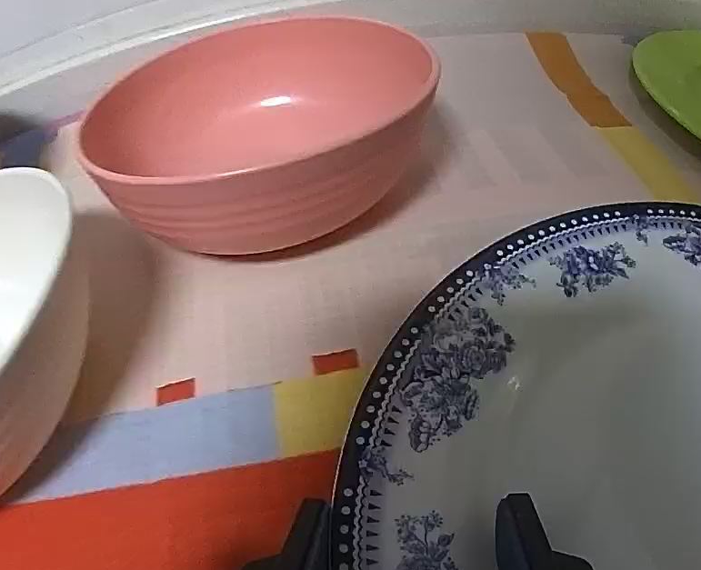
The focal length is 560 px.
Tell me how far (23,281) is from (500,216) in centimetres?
17.0

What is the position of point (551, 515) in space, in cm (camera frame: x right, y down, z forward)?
(4.7, 5.4, 11.8)

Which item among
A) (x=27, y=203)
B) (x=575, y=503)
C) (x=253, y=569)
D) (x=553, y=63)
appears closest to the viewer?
(x=253, y=569)

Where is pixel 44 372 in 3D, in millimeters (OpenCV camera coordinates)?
(-75, 18, 121)

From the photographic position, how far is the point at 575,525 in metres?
0.12

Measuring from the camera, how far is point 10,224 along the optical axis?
0.17m

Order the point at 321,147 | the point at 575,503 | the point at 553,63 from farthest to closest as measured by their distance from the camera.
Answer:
the point at 553,63, the point at 321,147, the point at 575,503

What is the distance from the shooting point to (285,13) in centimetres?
28.1

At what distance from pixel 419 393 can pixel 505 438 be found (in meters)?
0.02

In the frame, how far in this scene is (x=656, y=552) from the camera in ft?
0.36

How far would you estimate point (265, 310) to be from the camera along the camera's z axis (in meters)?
0.18

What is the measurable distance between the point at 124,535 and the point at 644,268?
17.2 cm

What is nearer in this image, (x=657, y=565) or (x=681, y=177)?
(x=657, y=565)

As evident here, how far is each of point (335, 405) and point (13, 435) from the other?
8.6 cm

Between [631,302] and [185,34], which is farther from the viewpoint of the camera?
[185,34]

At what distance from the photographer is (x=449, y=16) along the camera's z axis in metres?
0.29

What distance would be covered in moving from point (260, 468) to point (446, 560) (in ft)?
0.18

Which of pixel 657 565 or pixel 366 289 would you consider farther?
pixel 366 289

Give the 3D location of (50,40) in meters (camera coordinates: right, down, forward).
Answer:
(-0.175, -0.146, 0.269)

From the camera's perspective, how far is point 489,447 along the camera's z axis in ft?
0.42

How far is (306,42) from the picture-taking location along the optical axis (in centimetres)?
22.3

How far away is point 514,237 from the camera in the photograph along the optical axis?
0.16 meters

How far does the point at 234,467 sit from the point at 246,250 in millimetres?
69
